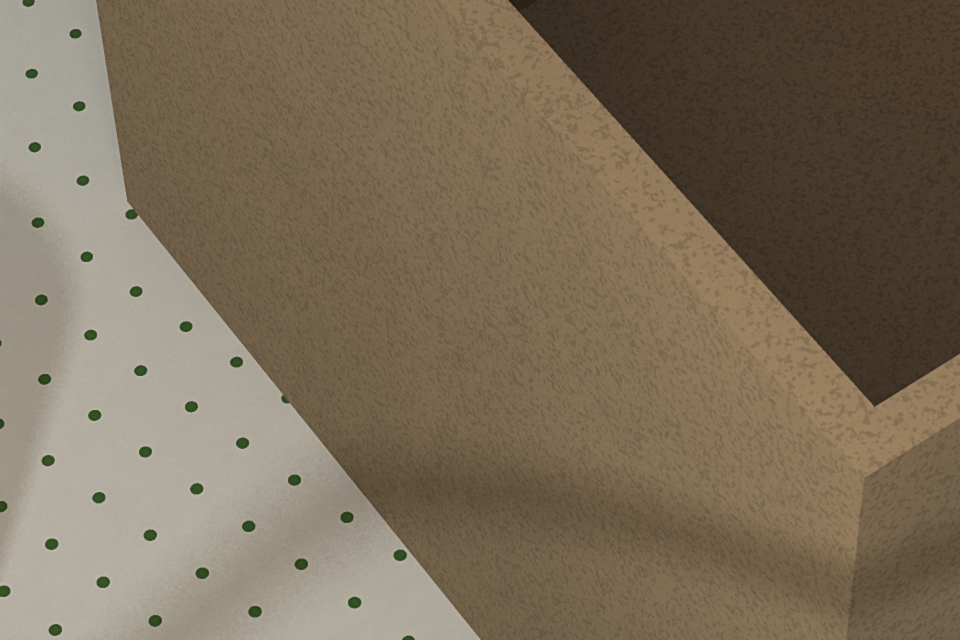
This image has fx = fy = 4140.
estimated depth of point <881, 467>: 26.3 inches.
point <706, 213> depth estimate: 37.9 inches.
farther from camera (point <514, 219> vs point <401, 522>): Point <401, 522>.
closest to lens, point <484, 181> or point <122, 622>: Point <484, 181>.
range point <514, 219> to point <122, 622>: 7.9 inches.
